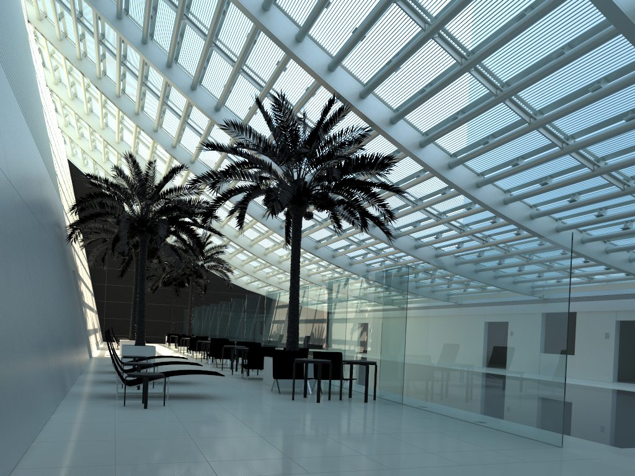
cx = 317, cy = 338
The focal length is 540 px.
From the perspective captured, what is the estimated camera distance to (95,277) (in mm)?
39540

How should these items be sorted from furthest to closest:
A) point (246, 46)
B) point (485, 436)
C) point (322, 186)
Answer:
point (246, 46), point (322, 186), point (485, 436)

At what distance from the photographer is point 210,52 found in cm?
1570

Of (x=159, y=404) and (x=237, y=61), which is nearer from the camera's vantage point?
(x=159, y=404)

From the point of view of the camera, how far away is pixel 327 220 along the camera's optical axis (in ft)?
74.0

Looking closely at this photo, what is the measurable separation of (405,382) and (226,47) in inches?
429

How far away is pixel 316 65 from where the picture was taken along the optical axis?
12536 mm

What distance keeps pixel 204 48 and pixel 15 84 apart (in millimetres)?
5557

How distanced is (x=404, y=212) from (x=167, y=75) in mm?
8742

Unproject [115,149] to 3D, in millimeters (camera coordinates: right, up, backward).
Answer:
(-10501, 9834, -28041)

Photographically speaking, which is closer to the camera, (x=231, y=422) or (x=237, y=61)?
(x=231, y=422)

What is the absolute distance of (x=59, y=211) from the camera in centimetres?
1791

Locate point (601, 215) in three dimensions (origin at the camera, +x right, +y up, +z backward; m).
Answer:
(7.26, 3.14, -13.83)

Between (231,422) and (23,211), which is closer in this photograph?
(231,422)

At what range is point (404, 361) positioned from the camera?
10296mm

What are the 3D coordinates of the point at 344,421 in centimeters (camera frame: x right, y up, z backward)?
(39, -121, -789)

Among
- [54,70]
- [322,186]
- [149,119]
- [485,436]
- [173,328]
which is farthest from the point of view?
[173,328]

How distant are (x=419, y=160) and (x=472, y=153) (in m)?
1.33

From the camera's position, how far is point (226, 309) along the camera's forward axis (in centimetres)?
2617

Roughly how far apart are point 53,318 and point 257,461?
6299 millimetres

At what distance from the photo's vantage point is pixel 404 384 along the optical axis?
10.3 meters

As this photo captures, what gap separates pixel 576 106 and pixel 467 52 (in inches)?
91.4

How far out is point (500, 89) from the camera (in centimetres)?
1078
